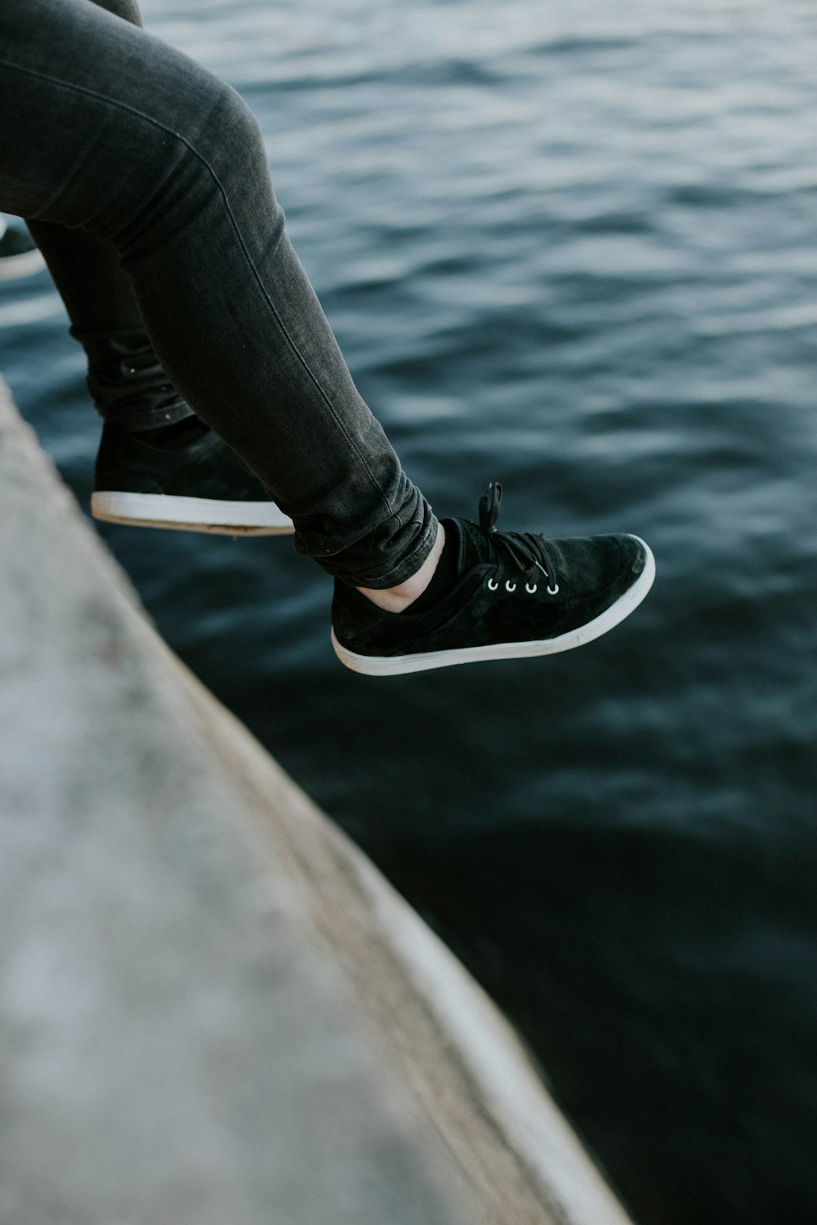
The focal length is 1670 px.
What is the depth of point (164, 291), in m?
1.11
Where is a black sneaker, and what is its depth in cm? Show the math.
Position in the image: (498, 599)
Endpoints: (332, 643), (653, 560)
Span in pixels = sqrt((653 - 332)**2 + (643 - 560)**2) = 332 px
True span ~ 28.3 cm
Depth = focal length * true span / span in pixels = 1670 * 28.3 / 332 = 142.4 cm
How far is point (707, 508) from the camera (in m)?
1.90
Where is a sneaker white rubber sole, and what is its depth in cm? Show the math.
Position in the image: (508, 647)
Endpoints: (347, 666), (648, 590)
Span in pixels = sqrt((648 - 347)**2 + (666 - 590)**2) = 310 px
True span ~ 26.9 cm
Depth = focal length * true span / span in pixels = 1670 * 26.9 / 310 = 144.9 cm
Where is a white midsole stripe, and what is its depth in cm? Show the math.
Position in the image: (189, 512)
Endpoints: (91, 505), (292, 522)
Span in pixels = sqrt((292 - 91)**2 + (522 - 505)**2) = 202 px
True span ~ 17.7 cm
Depth = focal length * true span / span in pixels = 1670 * 17.7 / 202 = 146.3 cm
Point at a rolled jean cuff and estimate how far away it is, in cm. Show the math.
Position in the image: (377, 549)
Endpoints: (298, 551), (436, 536)
Span in pixels = sqrt((436 - 298)**2 + (551 - 536)**2) = 139 px
True span ~ 10.7 cm
Depth = focal length * true span / span in pixels = 1670 * 10.7 / 139 = 128.6 cm
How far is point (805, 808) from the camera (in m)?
1.50
